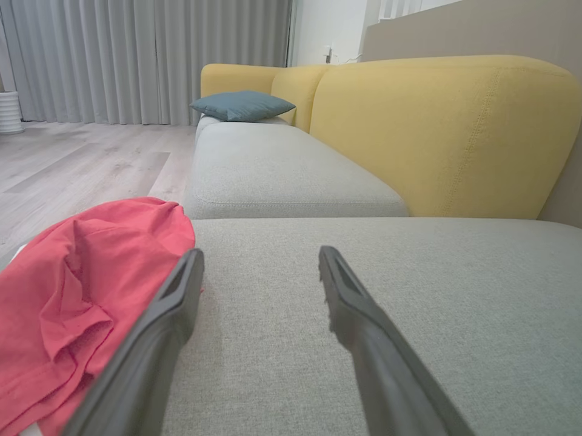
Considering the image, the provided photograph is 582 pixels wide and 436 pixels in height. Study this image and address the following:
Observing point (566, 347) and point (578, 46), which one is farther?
point (578, 46)

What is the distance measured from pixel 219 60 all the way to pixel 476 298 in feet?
12.032

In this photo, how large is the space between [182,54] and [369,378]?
12.606 ft

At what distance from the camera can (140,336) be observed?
0.064 meters

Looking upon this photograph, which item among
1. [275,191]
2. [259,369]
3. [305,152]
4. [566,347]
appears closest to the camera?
[259,369]

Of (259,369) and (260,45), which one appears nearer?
(259,369)

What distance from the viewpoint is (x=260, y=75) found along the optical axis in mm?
2680

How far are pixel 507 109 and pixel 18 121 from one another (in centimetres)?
355.8

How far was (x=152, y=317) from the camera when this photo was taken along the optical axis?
7.0cm

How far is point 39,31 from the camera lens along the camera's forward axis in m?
2.759

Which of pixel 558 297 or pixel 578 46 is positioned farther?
pixel 578 46

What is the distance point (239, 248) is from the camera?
0.390 m

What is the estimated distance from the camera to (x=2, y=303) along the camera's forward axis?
0.155 meters

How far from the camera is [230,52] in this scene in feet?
10.899

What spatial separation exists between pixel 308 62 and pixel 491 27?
195.9 cm

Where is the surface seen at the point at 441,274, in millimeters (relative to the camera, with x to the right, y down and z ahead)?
(182, 69, 375)

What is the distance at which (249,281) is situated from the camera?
0.326 meters

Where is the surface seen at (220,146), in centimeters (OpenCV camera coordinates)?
(-24.1, -24.7, 100.8)

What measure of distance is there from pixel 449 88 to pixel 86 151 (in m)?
2.365

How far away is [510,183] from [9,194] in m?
1.993

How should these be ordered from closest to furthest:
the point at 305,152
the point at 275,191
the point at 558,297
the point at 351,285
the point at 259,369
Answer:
the point at 351,285, the point at 259,369, the point at 558,297, the point at 275,191, the point at 305,152

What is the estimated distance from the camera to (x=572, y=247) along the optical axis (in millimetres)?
509

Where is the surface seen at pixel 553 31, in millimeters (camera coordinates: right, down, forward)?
(668, -477, 798)
